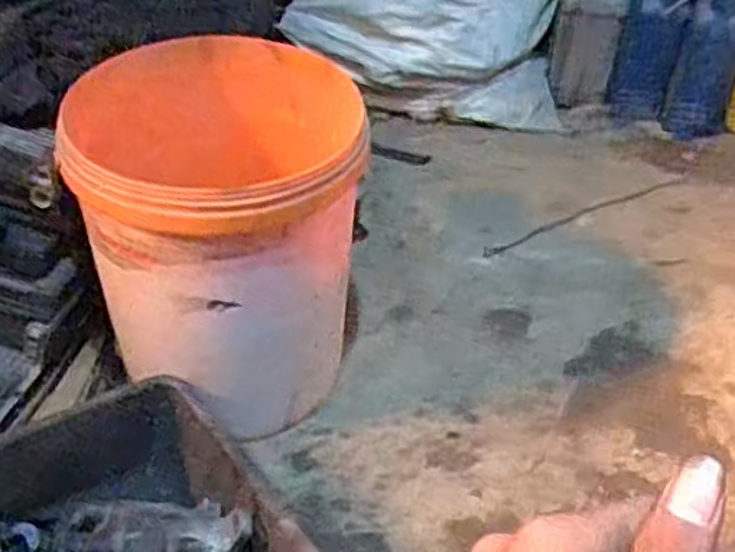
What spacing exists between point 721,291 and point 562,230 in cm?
23.7

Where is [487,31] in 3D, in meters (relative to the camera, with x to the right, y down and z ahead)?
(0.194, -0.396, 1.374)

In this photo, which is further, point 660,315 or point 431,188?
point 431,188

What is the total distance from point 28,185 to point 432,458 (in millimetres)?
521

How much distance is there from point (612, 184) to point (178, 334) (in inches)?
30.85

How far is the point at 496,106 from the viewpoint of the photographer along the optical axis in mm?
1500

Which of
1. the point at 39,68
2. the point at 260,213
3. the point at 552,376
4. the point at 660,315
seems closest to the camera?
the point at 260,213

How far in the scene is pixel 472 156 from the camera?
1429 millimetres

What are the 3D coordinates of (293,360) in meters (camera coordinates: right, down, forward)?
(-0.080, 0.091, 0.918)

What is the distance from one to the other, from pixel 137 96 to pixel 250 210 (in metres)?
0.264

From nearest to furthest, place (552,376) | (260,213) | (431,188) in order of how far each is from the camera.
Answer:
1. (260,213)
2. (552,376)
3. (431,188)

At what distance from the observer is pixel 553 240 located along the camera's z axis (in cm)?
125.6

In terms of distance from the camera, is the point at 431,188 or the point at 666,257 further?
the point at 431,188

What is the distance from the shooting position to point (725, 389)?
1.061 metres

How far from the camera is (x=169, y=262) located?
0.789 m

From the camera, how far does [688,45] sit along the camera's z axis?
1.435 meters

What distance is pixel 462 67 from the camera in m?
1.402

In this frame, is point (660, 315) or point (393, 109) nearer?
point (660, 315)

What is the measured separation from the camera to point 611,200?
1330 millimetres

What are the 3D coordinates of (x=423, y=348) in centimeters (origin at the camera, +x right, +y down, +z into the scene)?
(7.2, 9.3, 108.7)

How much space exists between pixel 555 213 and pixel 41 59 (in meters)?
0.765

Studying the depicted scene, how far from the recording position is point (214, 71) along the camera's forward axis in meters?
0.966

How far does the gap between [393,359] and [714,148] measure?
2.458 feet
